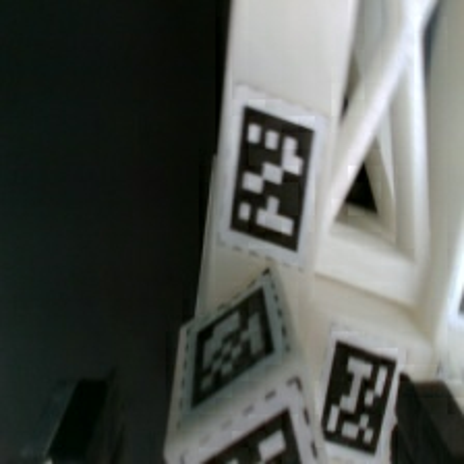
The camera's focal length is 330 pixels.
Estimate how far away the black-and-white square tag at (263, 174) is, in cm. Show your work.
Physical span ~ 2.5 cm
Edges: (224, 170), (314, 181)
Apparent span = sqrt((314 - 224)**2 + (181 - 170)**2) = 91 px
Depth = focal length * physical span / apparent span = 330 * 2.5 / 91 = 9.1 cm
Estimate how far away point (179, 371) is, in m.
0.08
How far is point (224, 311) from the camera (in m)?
0.09
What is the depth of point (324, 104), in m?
0.09
